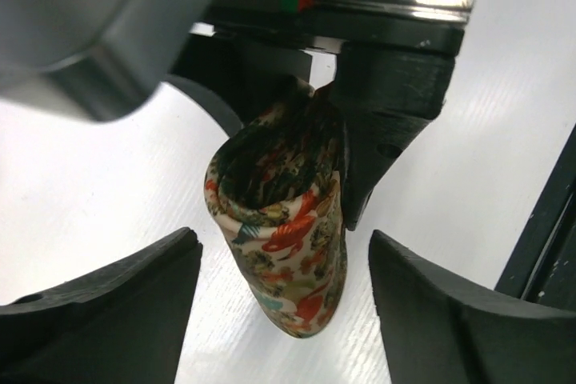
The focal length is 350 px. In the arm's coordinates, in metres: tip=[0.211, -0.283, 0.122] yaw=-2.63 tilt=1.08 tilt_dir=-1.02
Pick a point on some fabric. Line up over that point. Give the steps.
Fabric: at (273, 172)
Spot straight below the gripper: (282, 234)
Error right in the picture ≈ -0.002 m
Error up in the picture ≈ 0.022 m
Picture right, in the arm's axes = (cos(yaw), sin(yaw)) = (cos(-2.63), sin(-2.63)) = (-0.872, -0.490)
Picture up, in the arm's axes = (-sin(yaw), cos(yaw)) = (0.490, -0.872)
Move = error right × picture right + error up × picture up = -0.002 × (-0.872, -0.490) + 0.022 × (0.490, -0.872) = (0.013, -0.018) m
New position = tip + move = (0.211, -0.283) + (0.013, -0.018) = (0.224, -0.301) m
Length of the move = √(0.013² + (-0.018)²) = 0.022 m
Lined up already (within 0.02 m)? 0.022 ≥ 0.02, so no
